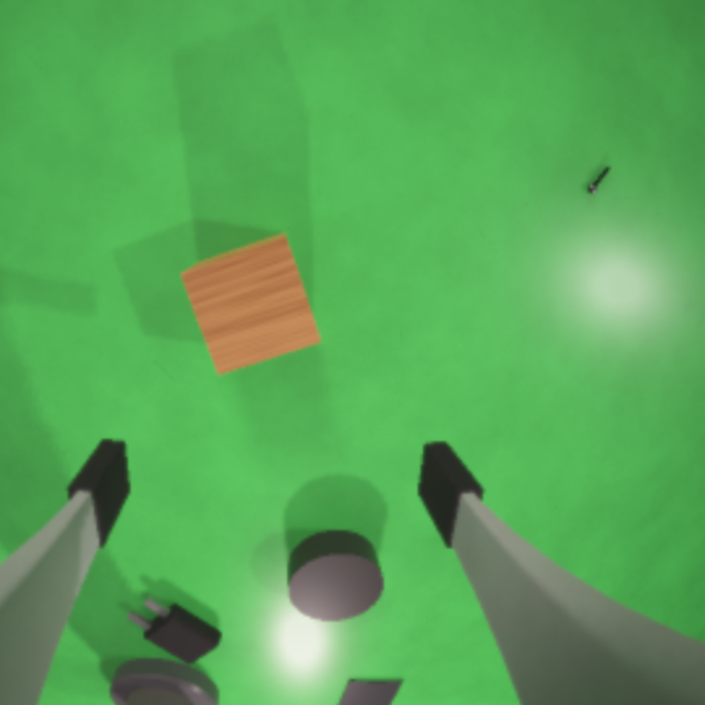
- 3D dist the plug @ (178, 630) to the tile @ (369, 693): 176 millimeters.
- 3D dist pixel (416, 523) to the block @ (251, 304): 186 millimeters.
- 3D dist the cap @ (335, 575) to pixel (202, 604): 104 millimeters.
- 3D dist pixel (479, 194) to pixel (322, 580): 240 millimeters.
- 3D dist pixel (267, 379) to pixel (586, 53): 273 millimeters.
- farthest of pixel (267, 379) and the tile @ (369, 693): The tile @ (369, 693).
